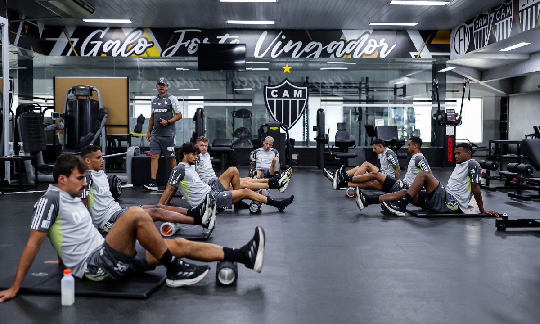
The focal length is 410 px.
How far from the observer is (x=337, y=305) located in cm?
208

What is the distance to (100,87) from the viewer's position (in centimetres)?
820

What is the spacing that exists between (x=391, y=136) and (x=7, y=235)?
895cm

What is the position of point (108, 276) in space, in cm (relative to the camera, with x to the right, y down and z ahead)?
(-88, 62, 220)

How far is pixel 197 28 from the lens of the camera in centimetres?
1053

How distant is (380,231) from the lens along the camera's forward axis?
3.83 meters

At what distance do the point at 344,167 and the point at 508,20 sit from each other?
5.27 m

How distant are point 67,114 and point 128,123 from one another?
3.57 ft

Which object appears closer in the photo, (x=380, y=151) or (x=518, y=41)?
(x=380, y=151)

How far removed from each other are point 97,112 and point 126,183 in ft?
5.46

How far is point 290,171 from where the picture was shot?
5762mm

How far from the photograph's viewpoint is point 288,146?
350 inches

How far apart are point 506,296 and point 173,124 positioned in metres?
5.45

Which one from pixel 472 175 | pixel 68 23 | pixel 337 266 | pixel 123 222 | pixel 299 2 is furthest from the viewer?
pixel 68 23

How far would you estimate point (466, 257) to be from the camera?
2943mm

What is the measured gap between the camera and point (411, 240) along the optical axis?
11.3 feet

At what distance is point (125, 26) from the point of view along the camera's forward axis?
10344mm

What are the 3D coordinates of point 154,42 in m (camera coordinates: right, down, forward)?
(-3.01, -3.09, 10.55)

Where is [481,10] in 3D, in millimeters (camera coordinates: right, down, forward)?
(4604, -3300, 8859)

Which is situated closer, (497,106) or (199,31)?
(199,31)

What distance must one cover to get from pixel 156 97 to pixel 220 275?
15.9ft

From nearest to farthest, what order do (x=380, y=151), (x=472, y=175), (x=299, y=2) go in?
(x=472, y=175), (x=380, y=151), (x=299, y=2)
